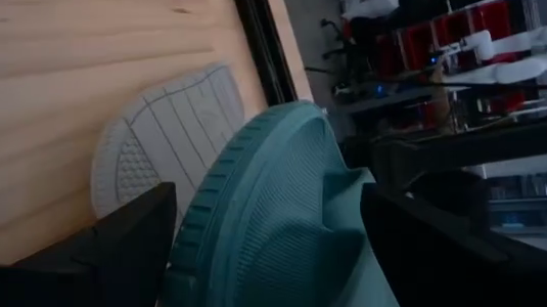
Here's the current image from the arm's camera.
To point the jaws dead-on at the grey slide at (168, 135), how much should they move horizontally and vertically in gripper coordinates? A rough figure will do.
left 3 inches, down 1 inch
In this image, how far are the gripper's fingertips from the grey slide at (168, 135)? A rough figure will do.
7 inches
